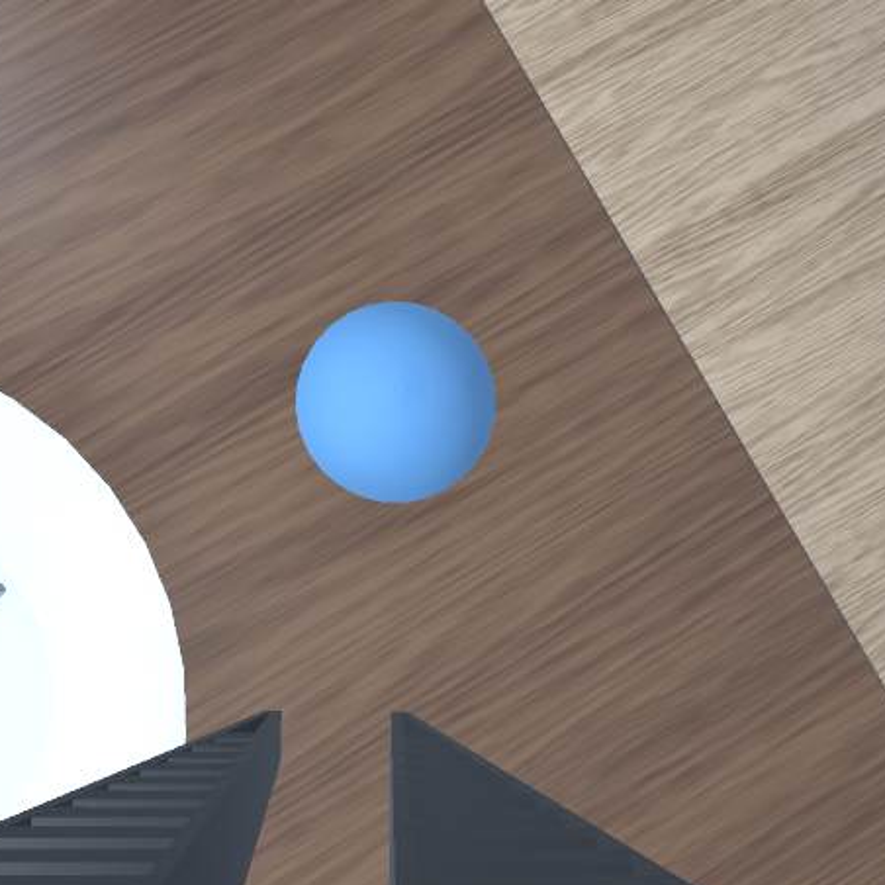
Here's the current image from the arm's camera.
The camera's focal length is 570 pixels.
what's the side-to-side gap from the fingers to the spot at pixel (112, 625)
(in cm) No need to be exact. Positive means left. 5
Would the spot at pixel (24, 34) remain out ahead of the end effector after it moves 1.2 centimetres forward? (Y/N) Y
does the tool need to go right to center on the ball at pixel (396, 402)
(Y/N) Y
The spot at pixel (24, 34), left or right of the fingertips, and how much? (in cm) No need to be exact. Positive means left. 8
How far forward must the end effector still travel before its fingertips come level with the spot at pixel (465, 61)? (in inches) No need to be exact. 1
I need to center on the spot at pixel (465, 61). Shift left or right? right
